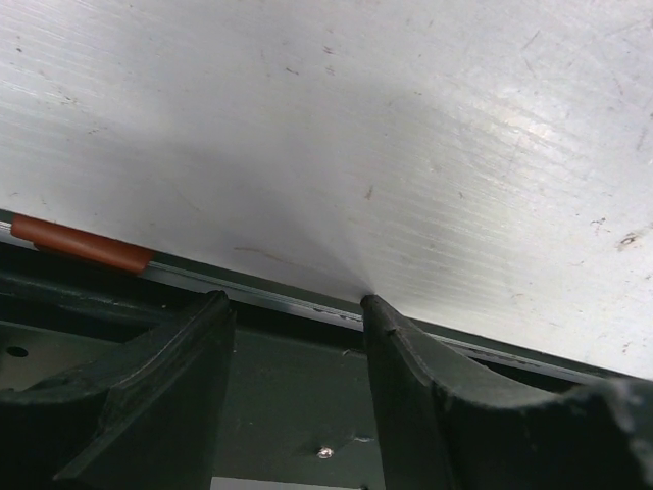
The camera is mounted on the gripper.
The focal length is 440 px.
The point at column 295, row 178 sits 11.1 centimeters from the camera.
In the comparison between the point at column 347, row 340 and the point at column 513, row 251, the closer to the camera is the point at column 513, row 251.
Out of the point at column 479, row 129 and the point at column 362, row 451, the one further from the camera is the point at column 362, row 451.
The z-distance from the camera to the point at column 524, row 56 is 9.5 centimeters.
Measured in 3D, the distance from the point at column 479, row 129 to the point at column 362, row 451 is 19.2 centimeters.
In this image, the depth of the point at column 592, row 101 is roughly 10.4 centimeters.
